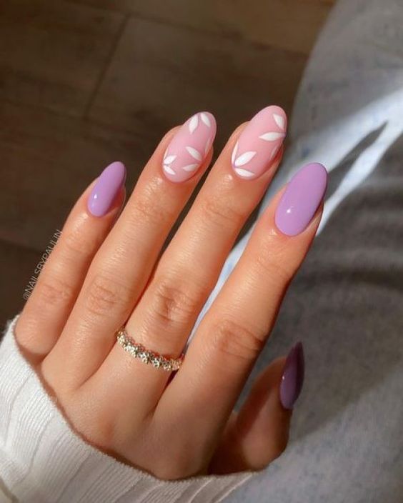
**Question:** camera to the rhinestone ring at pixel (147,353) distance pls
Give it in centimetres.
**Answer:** 26.1 centimetres.

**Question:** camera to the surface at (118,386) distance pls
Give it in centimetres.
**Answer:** 26.0 centimetres.

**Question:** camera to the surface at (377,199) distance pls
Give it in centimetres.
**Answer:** 30.9 centimetres.

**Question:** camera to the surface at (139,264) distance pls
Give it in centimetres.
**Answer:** 26.6 centimetres.

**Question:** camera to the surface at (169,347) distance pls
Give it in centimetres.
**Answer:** 26.3 centimetres.

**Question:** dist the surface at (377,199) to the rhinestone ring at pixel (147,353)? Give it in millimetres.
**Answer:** 98 millimetres.

